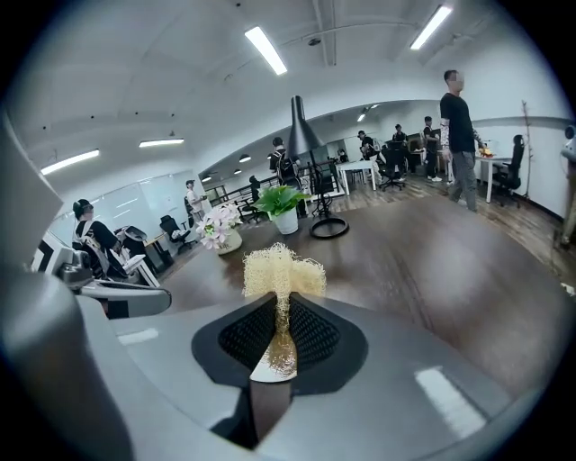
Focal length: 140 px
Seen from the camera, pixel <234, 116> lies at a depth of 115.9 inches.
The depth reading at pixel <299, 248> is 16.3 inches.
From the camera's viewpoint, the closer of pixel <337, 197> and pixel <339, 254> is pixel <339, 254>.
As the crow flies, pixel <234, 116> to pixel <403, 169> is 176.4 inches.
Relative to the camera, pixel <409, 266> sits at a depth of 8.4 inches.
